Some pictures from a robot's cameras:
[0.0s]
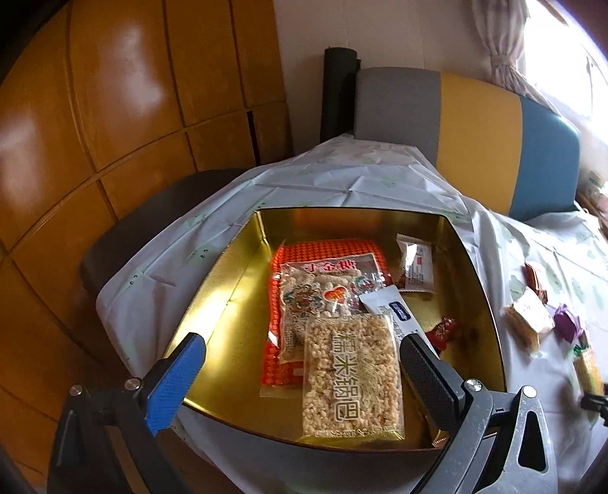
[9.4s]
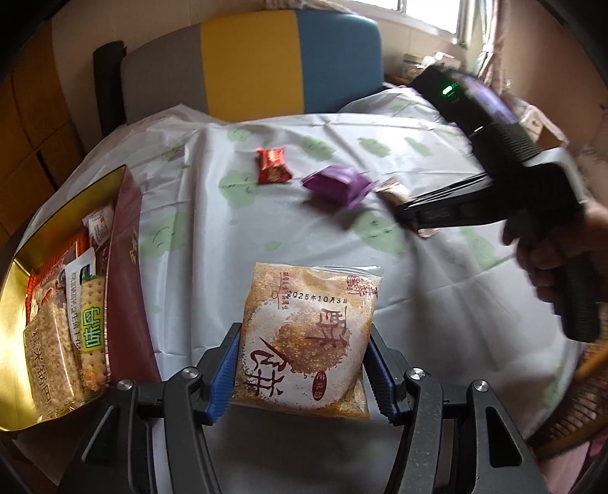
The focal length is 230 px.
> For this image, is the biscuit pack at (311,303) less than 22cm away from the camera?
yes
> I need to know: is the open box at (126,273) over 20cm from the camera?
no
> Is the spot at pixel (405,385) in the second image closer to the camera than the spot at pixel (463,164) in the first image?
yes
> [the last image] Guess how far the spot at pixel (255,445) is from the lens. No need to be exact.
10cm
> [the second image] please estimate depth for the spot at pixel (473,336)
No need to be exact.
14cm
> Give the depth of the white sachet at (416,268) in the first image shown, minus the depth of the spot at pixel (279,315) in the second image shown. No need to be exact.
15cm
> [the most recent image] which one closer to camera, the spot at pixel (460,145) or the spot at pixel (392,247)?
the spot at pixel (392,247)
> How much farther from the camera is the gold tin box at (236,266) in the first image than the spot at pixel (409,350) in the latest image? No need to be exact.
16cm
